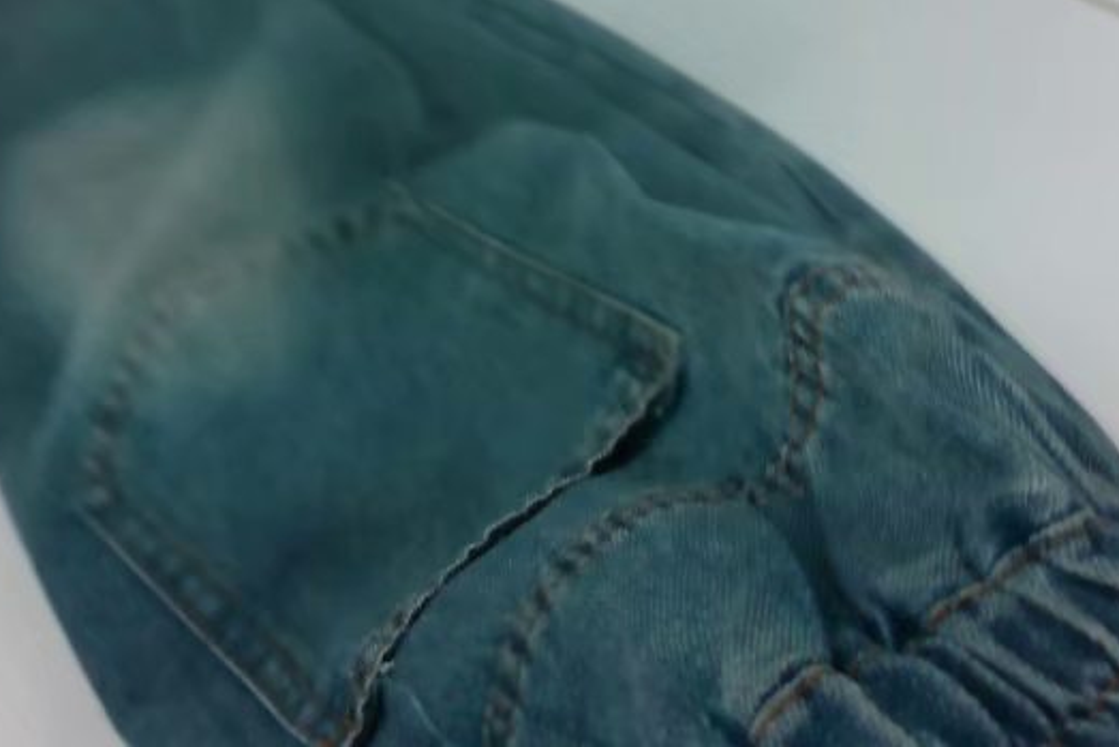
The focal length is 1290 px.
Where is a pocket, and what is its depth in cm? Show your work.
Position in the image: (334, 409)
Edges: (169, 603), (501, 243)
Apparent span = √((501 - 169)² + (603 - 243)²) = 490 px
Actual span ≈ 12.9 cm
Distance from the camera = focal length × actual span / apparent span = 1290 × 12.9 / 490 = 34.0 cm
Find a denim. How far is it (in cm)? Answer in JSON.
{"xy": [435, 384], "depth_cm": 34.3}
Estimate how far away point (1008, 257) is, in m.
0.340
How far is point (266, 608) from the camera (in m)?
0.317
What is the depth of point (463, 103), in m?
0.404
